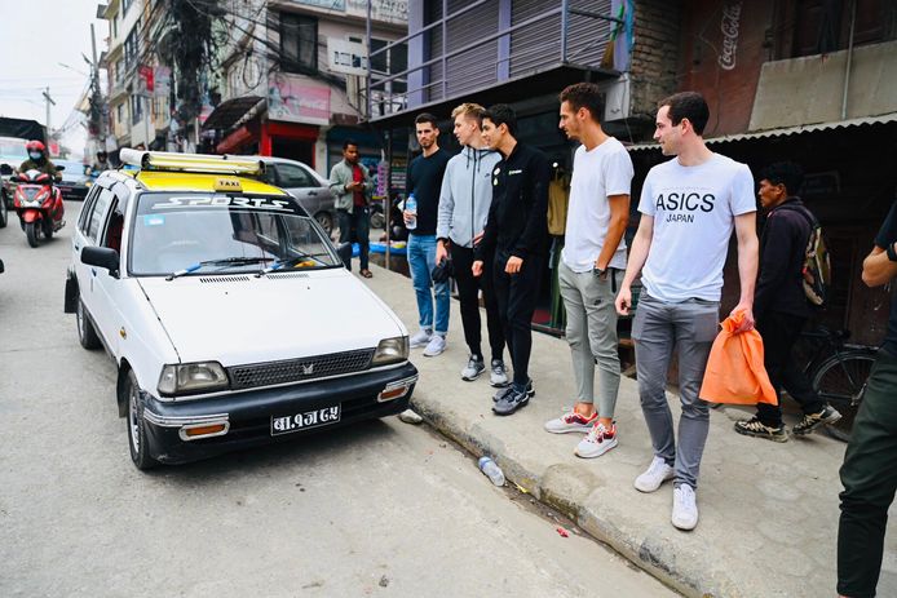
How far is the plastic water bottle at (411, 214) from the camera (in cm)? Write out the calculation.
Edges: (410, 193), (410, 230)
Real size ~ 32.7 cm
Apparent size = 230 - 193 = 37 px
Focal length ~ 610 px
Depth = focal length * real size / apparent size = 610 * 32.7 / 37 = 539.1 cm
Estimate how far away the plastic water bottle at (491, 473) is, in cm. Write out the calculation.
Edges: (480, 457), (504, 485)
Real size ~ 23.1 cm
Apparent size = sqrt((504 - 480)**2 + (485 - 457)**2) = 37 px
Depth = focal length * real size / apparent size = 610 * 23.1 / 37 = 380.8 cm
